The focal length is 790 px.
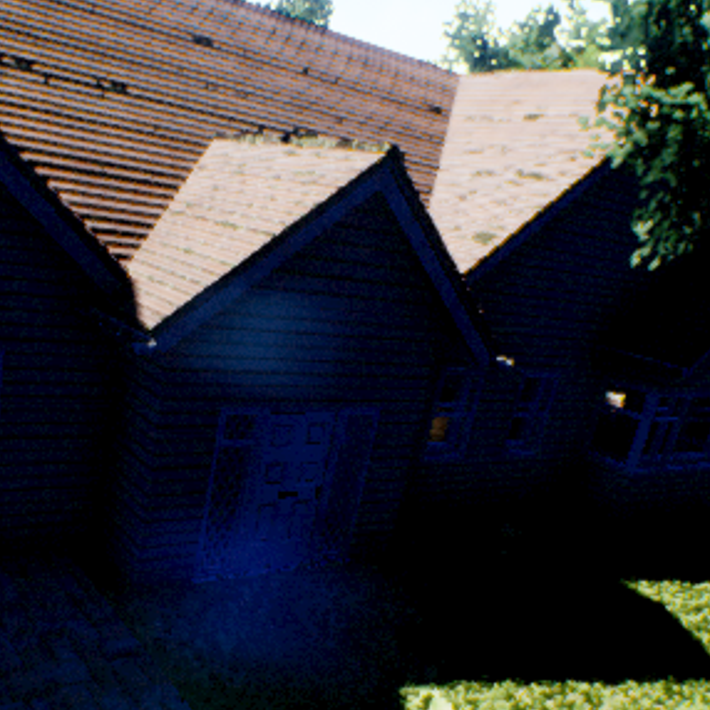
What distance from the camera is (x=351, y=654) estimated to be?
858cm

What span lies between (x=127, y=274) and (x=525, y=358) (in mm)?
7866

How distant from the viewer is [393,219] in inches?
374

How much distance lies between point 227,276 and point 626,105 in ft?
18.2

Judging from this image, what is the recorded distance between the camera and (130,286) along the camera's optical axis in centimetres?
863

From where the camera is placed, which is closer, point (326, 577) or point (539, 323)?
point (326, 577)

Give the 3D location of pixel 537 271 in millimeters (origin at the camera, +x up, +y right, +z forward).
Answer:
(1272, 2902, 13937)

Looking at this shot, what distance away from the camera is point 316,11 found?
72.3m

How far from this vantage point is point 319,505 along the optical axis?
10.5 meters

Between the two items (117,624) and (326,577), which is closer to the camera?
(117,624)

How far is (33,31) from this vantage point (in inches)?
427

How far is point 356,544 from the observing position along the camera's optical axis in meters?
11.2

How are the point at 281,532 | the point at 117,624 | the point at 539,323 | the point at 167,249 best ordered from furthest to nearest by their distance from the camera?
the point at 539,323 > the point at 281,532 > the point at 167,249 > the point at 117,624

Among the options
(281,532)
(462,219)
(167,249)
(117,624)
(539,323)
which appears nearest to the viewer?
(117,624)

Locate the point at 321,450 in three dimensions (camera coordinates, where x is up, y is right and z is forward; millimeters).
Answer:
(-1295, -489, 10363)

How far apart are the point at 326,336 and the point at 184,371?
1.96 metres

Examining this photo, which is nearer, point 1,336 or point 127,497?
point 1,336

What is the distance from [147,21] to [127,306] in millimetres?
6451

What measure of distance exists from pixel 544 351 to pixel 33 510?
9235 mm

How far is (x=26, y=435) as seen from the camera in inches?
348

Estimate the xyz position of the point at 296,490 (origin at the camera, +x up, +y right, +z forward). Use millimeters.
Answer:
(-1810, -808, 10263)

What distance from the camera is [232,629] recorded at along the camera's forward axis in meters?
8.56

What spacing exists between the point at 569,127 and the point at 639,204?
1.89 m
